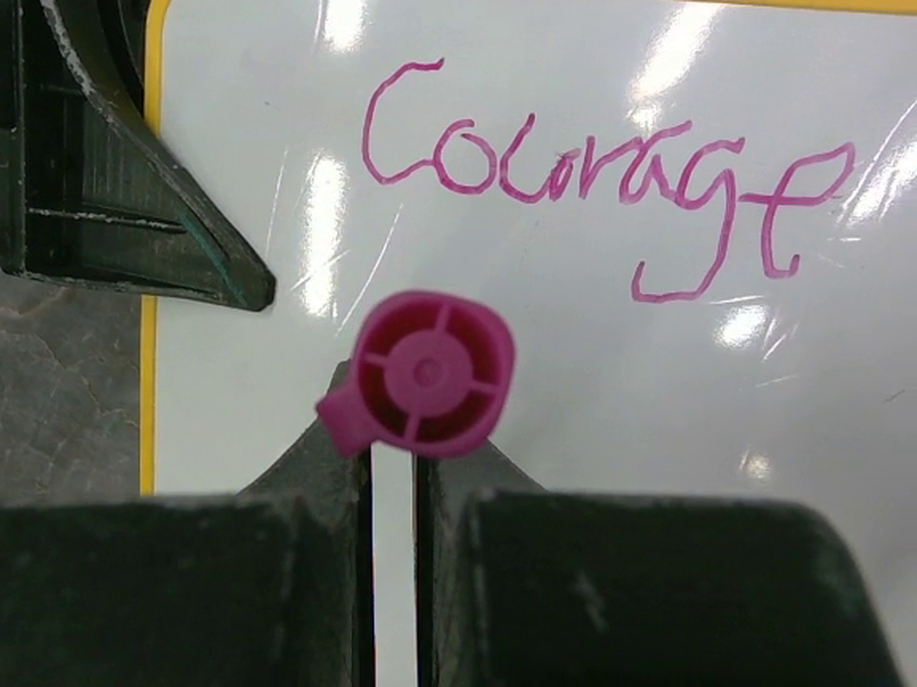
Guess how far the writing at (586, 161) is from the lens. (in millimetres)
176 millimetres

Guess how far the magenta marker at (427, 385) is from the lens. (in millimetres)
67 millimetres

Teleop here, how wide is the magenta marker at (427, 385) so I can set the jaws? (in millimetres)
17 millimetres

